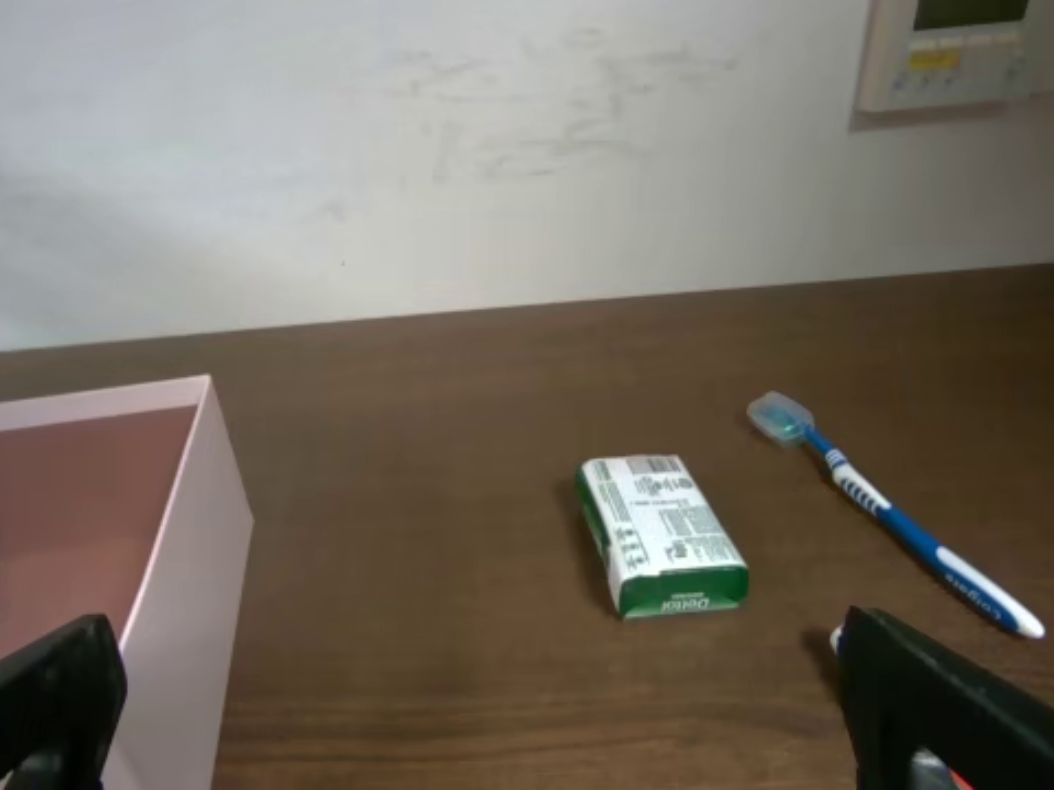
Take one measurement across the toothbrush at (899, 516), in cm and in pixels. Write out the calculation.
Real span ≈ 18.6 cm
Edge pixels: (758, 399), (1042, 635)
Apparent span = √((1042 − 758)² + (635 − 399)²) = 369 px
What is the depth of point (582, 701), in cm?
28.0
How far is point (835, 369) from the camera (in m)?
0.491
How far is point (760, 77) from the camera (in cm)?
55.1
